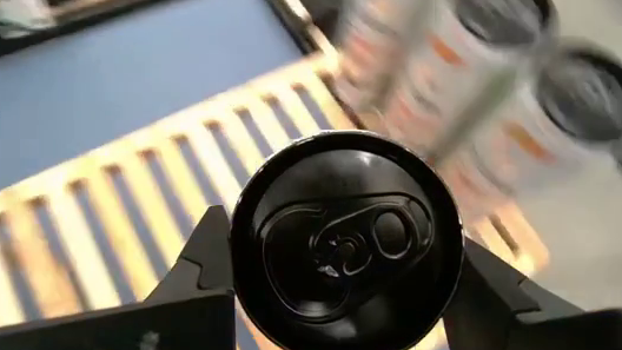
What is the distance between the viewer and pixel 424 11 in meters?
0.222

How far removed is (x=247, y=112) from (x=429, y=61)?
0.170 metres

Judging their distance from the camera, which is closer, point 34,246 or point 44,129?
point 34,246

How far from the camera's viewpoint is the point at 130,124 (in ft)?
1.588

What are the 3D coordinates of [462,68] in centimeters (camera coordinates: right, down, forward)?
(7.7, -5.4, 19.1)

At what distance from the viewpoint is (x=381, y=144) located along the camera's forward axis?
4.18 inches

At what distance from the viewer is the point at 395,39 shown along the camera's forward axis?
0.819 feet

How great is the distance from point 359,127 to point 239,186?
111mm

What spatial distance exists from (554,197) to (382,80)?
1.459 m

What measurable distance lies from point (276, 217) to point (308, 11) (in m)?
0.532

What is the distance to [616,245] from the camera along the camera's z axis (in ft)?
4.499

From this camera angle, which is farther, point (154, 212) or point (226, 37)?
point (226, 37)

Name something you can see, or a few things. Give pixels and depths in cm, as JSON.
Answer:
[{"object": "black lid", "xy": [345, 246], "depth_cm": 10.1}]

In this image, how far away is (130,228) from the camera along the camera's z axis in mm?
274

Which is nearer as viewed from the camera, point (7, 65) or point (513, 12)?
point (513, 12)

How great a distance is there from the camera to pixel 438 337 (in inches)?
10.43

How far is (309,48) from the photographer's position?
543 mm

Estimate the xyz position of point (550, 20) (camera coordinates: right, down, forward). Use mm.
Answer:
(116, -75, 180)
